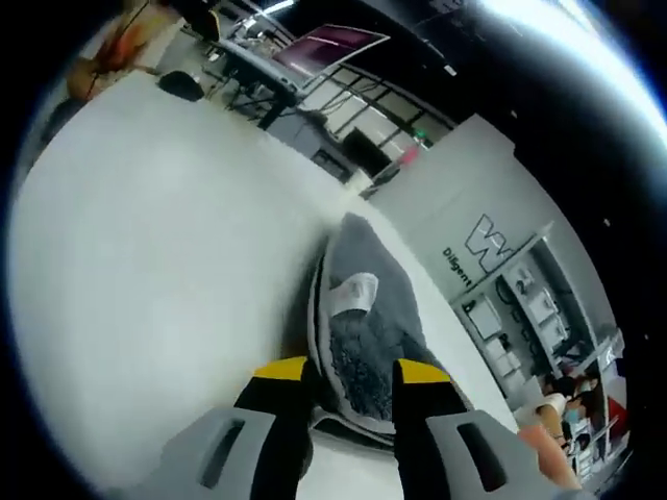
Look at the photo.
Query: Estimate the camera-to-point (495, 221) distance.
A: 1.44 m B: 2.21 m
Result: B: 2.21 m
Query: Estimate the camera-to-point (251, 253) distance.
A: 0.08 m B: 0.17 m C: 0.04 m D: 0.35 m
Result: B: 0.17 m
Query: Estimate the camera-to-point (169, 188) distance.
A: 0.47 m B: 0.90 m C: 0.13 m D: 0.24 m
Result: C: 0.13 m
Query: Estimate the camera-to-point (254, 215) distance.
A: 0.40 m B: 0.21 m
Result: B: 0.21 m
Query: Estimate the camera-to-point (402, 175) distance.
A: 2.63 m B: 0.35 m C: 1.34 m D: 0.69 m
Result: A: 2.63 m
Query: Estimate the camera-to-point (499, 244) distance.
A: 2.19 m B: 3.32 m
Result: A: 2.19 m
